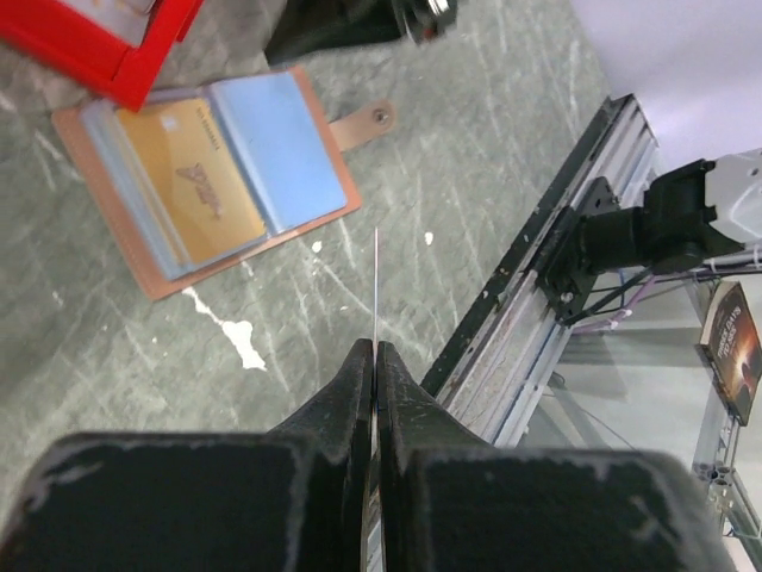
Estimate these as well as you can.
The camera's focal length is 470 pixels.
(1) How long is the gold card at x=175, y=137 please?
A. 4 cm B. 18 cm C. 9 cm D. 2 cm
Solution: C. 9 cm
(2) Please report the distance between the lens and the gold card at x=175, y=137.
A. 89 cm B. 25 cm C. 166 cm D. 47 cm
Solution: B. 25 cm
